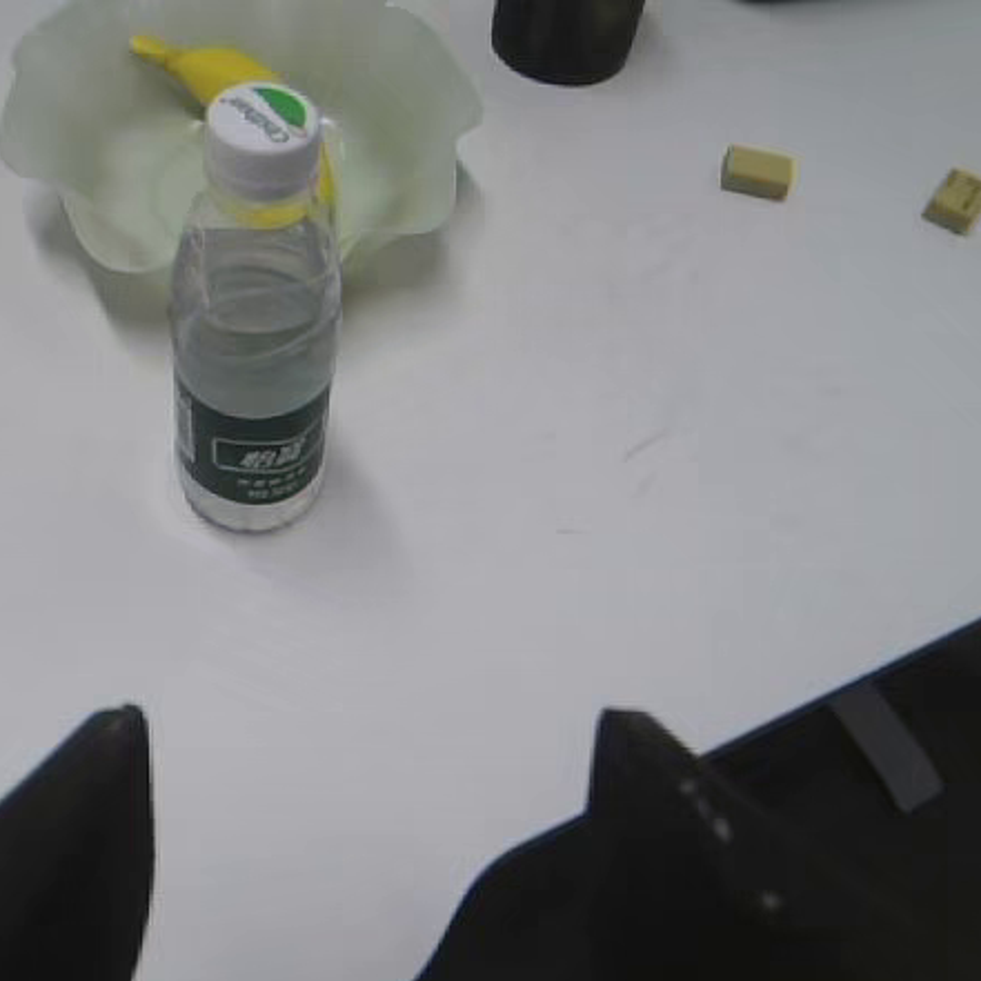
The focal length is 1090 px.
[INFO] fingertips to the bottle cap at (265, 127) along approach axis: 21 cm
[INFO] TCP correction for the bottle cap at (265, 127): left by 2 cm, then up by 6 cm
